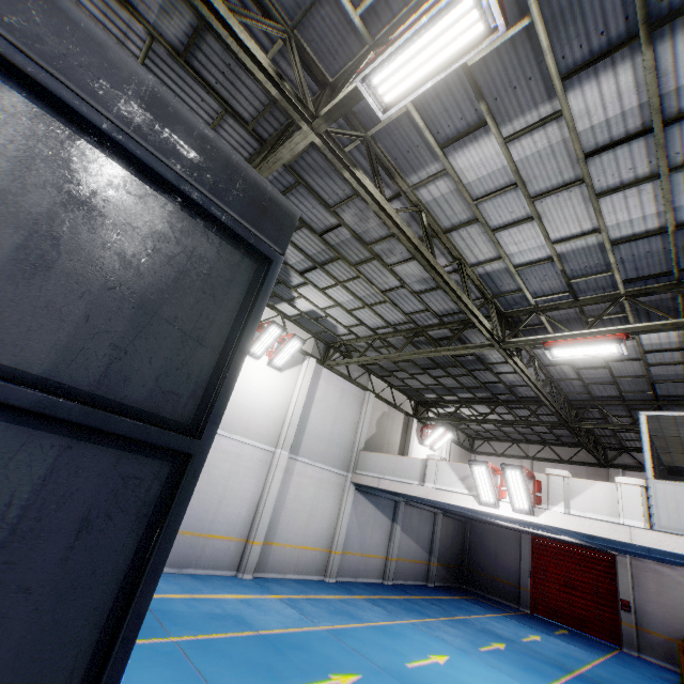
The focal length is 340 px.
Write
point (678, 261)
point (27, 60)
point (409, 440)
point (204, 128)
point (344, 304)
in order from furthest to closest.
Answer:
point (409, 440) → point (344, 304) → point (678, 261) → point (204, 128) → point (27, 60)

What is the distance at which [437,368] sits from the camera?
15.0m

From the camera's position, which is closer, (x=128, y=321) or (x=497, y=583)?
(x=128, y=321)

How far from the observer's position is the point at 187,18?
538cm

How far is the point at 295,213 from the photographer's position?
200 cm

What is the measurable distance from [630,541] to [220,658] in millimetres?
9673

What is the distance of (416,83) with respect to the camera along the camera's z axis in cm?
409

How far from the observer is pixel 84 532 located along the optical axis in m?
1.19

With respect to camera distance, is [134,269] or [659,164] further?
[659,164]

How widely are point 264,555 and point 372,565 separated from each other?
624 cm

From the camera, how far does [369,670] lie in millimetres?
7230

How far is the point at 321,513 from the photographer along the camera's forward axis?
14000 millimetres

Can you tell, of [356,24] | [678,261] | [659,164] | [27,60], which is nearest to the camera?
[27,60]

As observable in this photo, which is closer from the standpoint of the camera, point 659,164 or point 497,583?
point 659,164

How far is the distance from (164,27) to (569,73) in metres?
6.28

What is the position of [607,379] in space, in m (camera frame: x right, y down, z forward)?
(9.67, 1.38, 12.45)

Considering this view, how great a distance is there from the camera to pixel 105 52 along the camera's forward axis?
137cm

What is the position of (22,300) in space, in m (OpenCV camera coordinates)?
(-1.07, -0.14, 1.15)

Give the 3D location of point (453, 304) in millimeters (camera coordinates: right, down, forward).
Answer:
(3439, -1168, 10531)

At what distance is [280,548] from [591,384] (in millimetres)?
13098

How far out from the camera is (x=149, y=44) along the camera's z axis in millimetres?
5793

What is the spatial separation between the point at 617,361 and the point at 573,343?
4305 mm

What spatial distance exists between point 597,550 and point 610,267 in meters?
17.2
